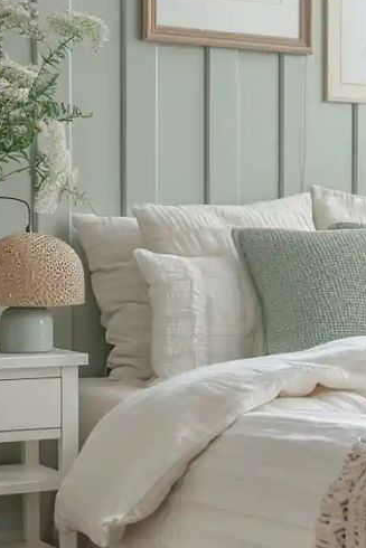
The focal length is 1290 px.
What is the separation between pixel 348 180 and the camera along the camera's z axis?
12.2 feet

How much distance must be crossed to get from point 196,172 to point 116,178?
0.24 metres

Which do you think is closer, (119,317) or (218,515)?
(218,515)

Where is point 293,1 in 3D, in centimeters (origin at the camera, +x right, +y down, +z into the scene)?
(31, -76, 365)

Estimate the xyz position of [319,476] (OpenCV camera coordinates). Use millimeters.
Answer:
(215, 321, 2021)

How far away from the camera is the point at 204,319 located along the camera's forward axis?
307cm

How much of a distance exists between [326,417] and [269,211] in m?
1.22

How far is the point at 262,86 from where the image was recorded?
142 inches

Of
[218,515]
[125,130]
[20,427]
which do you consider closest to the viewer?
[218,515]

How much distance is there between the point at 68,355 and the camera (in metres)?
2.88

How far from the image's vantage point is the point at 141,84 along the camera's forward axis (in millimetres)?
3426

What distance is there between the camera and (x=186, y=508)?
2.37 m

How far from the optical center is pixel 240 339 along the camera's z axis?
10.2 feet

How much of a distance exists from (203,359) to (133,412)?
54 cm

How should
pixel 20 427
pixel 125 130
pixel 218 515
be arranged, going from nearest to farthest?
pixel 218 515, pixel 20 427, pixel 125 130

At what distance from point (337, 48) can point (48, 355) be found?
4.56 feet

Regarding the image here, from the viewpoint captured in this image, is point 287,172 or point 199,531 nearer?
point 199,531

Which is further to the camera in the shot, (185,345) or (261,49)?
(261,49)

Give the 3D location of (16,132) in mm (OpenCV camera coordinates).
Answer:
(-381, -324, 3011)

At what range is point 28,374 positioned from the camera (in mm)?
2838

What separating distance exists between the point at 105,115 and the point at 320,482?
1612 mm

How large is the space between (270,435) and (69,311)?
1.19 meters

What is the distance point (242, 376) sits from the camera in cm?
248
